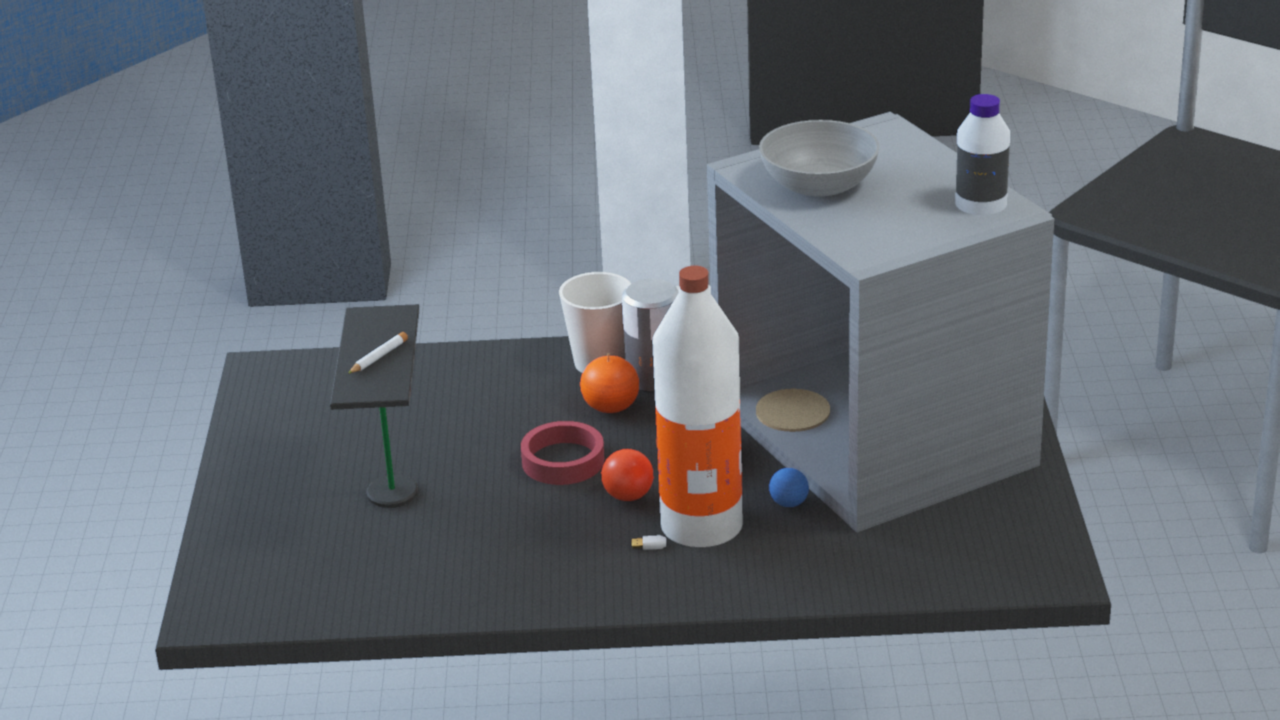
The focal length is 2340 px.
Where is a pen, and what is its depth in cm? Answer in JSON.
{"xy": [379, 352], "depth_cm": 248.5}
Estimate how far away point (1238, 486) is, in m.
3.746
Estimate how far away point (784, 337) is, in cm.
272.0
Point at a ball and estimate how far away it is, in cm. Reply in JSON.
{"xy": [789, 487], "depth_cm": 251.9}
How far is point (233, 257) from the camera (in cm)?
453.7
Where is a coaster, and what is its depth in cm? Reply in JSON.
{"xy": [792, 410], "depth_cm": 267.3}
